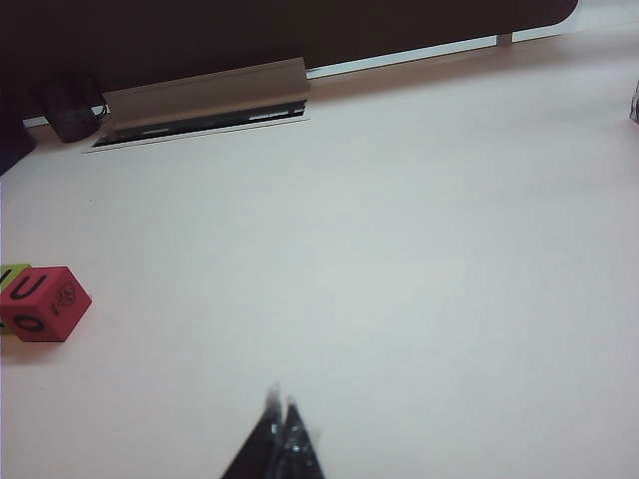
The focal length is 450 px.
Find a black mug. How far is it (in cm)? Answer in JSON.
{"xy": [65, 99], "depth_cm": 77.6}
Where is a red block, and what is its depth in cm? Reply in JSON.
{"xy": [45, 301], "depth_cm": 41.0}
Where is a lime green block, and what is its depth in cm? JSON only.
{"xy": [10, 271], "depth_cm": 44.9}
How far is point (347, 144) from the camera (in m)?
0.606
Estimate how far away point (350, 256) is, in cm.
43.8
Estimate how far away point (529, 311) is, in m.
0.351
